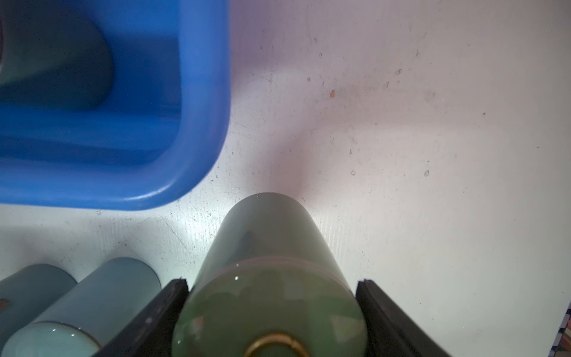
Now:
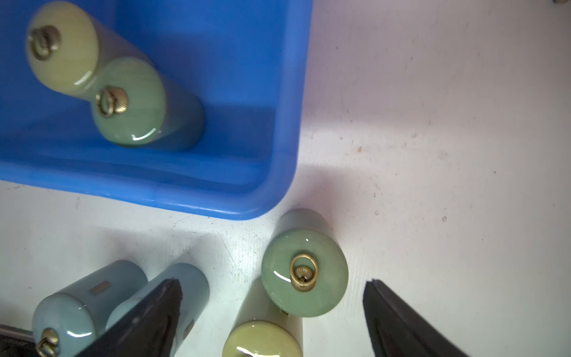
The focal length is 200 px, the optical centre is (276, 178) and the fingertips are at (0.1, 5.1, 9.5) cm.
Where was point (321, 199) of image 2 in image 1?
[286, 162]
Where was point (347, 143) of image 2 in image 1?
[317, 86]
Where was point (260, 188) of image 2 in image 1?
[170, 151]
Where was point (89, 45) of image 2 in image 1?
out of view
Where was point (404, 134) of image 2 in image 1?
[387, 70]
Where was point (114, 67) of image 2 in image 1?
out of view
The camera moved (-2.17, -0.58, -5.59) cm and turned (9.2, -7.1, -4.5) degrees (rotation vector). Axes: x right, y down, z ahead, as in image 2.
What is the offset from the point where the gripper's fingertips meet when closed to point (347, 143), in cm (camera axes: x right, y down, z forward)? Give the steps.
Same point in image 1: (317, 86)
Lens distortion: small, but non-square pixels can throw off triangulation
Estimated depth ≈ 25.2 cm
Right of the camera ≈ 9.0 cm
Down from the camera ≈ -4.1 cm
Offset = (right, down, depth) - fingertips = (9.0, -4.1, 25.2) - (0.1, 5.1, 9.5) = (8.9, -9.2, 15.7) cm
Between the fingers? no
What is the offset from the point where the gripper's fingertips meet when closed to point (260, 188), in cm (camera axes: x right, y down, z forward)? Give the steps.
Same point in image 1: (170, 151)
Lens distortion: small
Corrected for the turn = (170, 151) rotated by (-9.2, 7.1, 4.5) degrees = (202, 177)
Disparity in x = 202 - 260 = -58 px
Pixels from centre = 202 - 276 = -74 px
Depth = (focal length * move right - pixels from centre * move ahead) / disparity = (200 * (-2.17) - (-74) * (-5.59)) / (-58) = (-434 - 413.66) / (-58) = -847.66 / (-58) = 14.6 cm
Right of the camera = (x - centre x) * depth / focal length = (260 - 276) * 14.6 / 200 = -1.2 cm
Down from the camera = (y - centre y) * depth / focal length = (188 - 178) * 14.6 / 200 = 0.7 cm
Offset = (right, down, depth) - fingertips = (-1.2, 0.7, 14.6) - (0.1, 5.1, 9.5) = (-1.3, -4.4, 5.1) cm
Between the fingers? no
